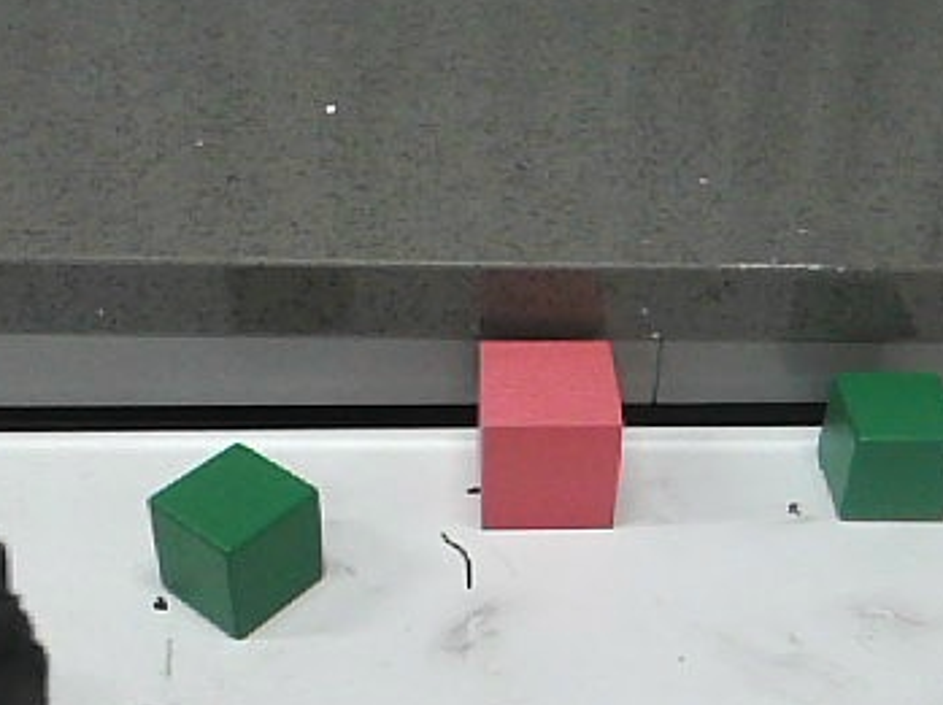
For this image, determine the depth of the green cube @ (x=241, y=522). Roughly is fine. 51 centimeters
How much is the width of the green cube @ (x=241, y=522)? Roughly is fine. 7 centimeters
